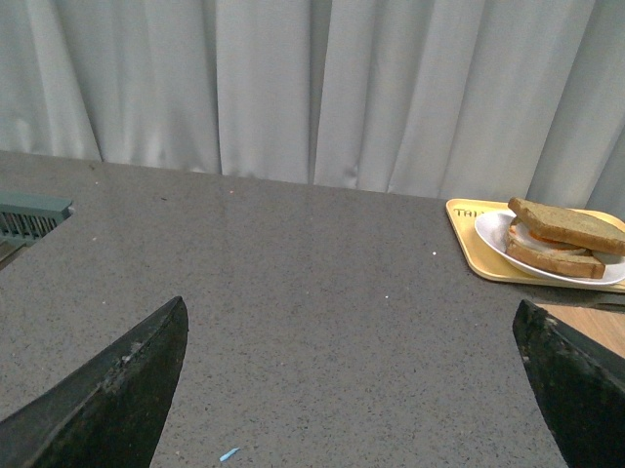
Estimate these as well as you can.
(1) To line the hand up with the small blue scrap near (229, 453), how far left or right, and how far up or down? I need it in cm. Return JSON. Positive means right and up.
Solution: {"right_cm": -7.7, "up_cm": -24.0}
